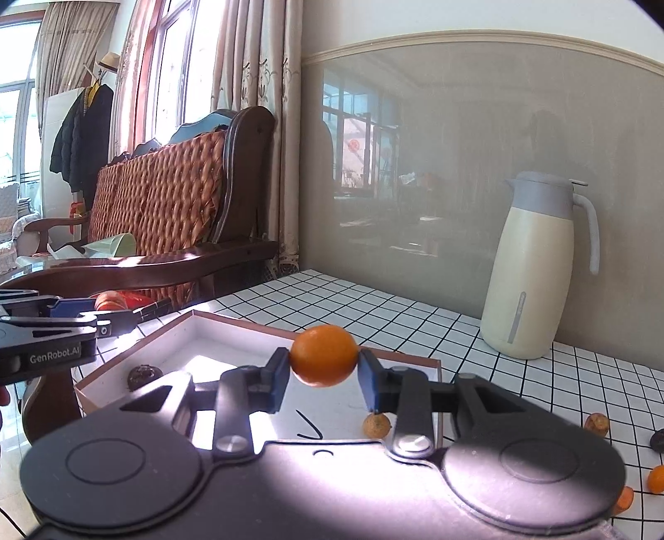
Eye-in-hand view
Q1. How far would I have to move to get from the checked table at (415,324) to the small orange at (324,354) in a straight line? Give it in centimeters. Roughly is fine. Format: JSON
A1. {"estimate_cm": 40}

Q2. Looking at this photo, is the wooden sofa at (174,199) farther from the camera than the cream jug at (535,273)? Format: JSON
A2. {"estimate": true}

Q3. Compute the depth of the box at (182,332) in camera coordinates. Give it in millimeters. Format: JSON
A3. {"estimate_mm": 383}

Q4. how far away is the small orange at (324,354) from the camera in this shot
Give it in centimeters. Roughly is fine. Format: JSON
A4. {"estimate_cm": 13}

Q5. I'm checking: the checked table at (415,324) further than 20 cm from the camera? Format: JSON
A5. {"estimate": true}

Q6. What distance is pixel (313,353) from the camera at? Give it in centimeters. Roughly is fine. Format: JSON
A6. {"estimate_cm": 13}

